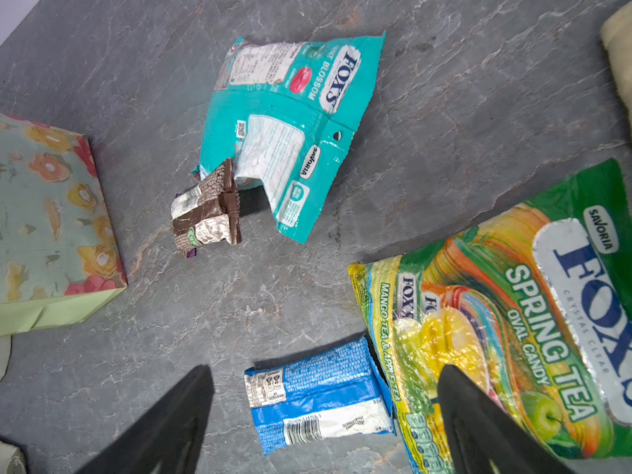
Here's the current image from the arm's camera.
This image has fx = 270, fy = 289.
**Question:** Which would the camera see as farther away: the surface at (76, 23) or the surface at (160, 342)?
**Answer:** The surface at (76, 23) is farther.

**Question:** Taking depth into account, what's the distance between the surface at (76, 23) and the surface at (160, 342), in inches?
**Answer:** Around 17.5 inches, point to point.

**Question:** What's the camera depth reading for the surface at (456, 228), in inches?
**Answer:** That's 6.9 inches.

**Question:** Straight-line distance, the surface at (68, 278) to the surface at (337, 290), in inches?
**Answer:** Looks like 11.0 inches.

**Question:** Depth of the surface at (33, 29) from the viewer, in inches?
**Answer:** Somewhere near 17.5 inches.

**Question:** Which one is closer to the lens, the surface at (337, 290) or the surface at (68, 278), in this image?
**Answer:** Going with the surface at (337, 290).

